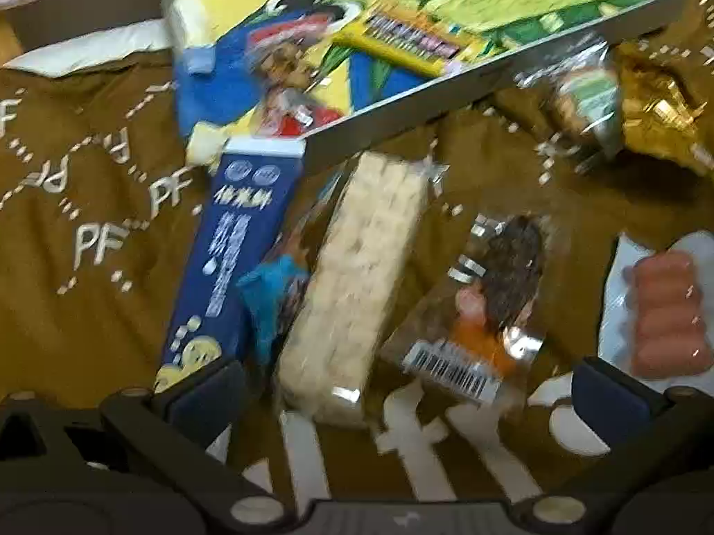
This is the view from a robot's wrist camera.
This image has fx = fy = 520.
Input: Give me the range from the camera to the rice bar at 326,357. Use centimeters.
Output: 19.2 centimeters
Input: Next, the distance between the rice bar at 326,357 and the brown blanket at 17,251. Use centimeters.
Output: 19.6 centimeters
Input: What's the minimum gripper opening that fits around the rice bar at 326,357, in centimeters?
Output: 3.5 centimeters
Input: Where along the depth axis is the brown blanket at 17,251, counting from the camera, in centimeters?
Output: 22.8 centimeters
